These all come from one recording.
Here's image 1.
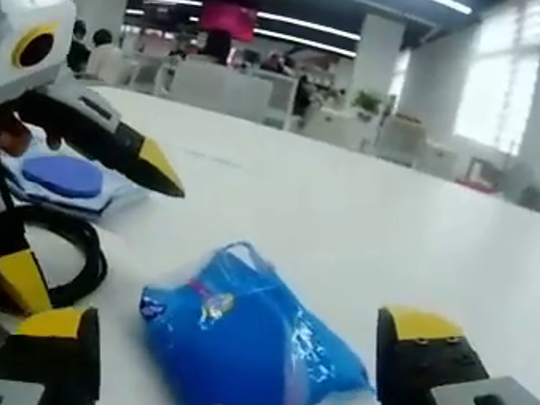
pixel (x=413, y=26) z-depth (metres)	5.173
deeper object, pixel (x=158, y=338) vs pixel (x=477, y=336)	pixel (x=477, y=336)
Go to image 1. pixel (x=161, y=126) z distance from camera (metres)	0.726
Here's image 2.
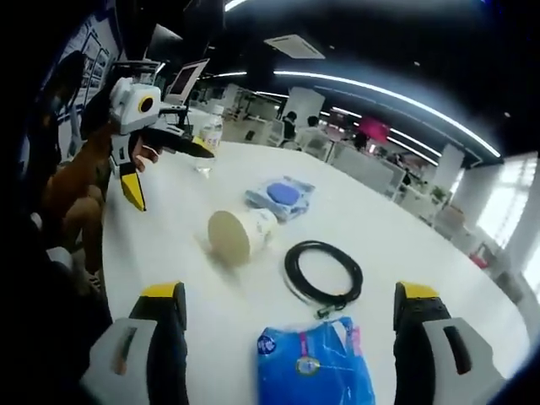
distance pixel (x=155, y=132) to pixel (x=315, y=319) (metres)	0.355
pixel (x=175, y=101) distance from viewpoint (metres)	0.605
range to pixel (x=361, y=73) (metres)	2.801
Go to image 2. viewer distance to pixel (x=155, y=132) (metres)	0.209
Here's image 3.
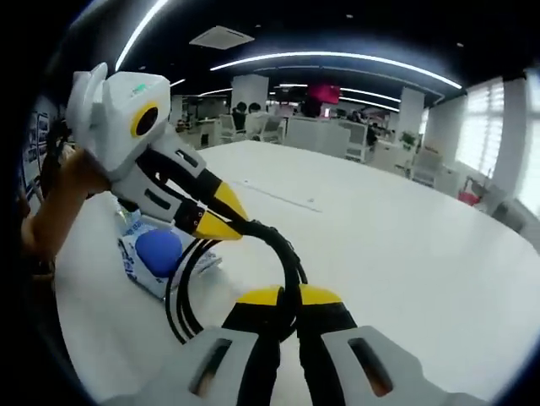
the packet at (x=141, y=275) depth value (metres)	0.179
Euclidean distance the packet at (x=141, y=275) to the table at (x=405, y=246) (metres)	0.474
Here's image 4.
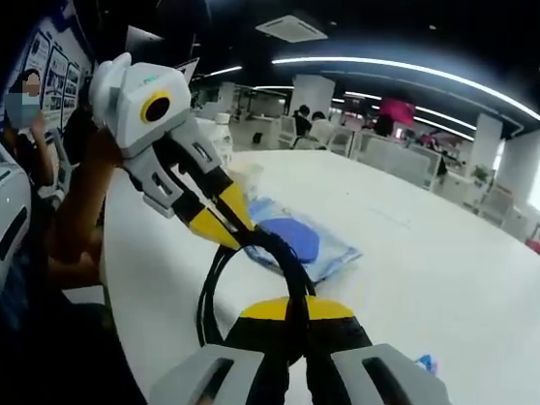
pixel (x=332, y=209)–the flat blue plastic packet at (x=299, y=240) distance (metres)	0.189
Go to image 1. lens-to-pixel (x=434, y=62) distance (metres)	5.371
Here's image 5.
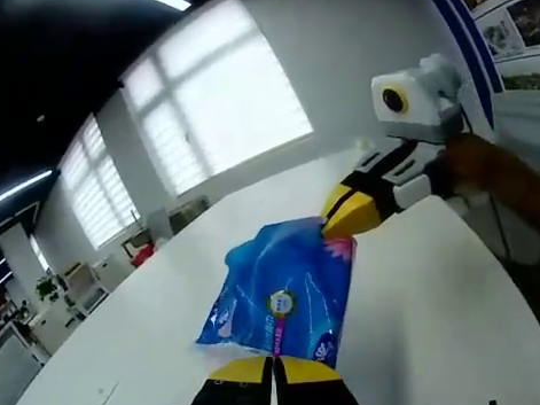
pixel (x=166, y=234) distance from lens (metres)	2.121
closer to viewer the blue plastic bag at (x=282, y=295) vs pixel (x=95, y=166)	blue plastic bag at (x=282, y=295)
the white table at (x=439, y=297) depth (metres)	0.197
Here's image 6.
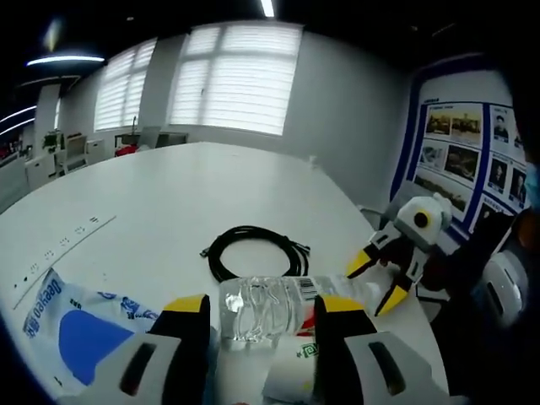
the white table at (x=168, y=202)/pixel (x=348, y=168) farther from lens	pixel (x=348, y=168)
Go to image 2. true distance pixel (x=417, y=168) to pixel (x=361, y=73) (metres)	3.256
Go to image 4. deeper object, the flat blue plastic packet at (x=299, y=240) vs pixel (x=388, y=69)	pixel (x=388, y=69)
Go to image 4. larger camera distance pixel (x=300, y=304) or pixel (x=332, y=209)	pixel (x=332, y=209)
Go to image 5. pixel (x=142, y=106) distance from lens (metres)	2.441
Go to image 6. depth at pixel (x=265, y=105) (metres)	1.913
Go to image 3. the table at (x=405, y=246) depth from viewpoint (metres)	0.312
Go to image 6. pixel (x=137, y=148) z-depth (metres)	1.693
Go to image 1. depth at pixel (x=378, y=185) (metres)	0.747
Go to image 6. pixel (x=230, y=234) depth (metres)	0.268
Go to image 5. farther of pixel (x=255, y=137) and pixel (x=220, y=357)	pixel (x=255, y=137)
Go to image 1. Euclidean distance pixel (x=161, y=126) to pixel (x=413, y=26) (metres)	6.076
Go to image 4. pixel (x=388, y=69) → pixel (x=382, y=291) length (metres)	4.948
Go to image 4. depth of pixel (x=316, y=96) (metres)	4.717
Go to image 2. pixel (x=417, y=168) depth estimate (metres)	4.291
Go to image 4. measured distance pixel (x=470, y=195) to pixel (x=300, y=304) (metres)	3.336
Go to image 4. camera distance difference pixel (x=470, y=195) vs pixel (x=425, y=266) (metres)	1.599
